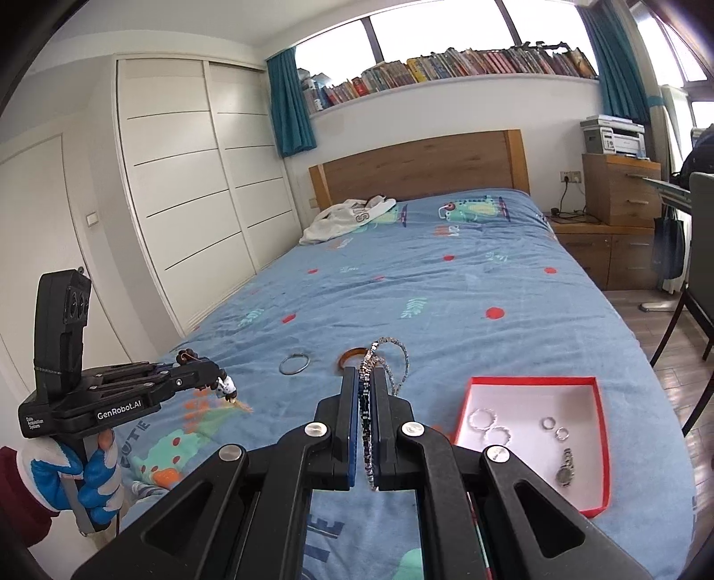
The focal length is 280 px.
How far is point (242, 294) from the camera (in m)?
1.126
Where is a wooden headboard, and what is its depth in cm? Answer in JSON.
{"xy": [435, 166], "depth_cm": 162.8}
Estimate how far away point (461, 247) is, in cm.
98.1
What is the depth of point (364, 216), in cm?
154.9
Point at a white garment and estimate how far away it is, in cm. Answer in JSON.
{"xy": [338, 220], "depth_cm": 164.1}
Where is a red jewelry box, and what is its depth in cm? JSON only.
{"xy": [519, 401], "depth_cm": 34.8}
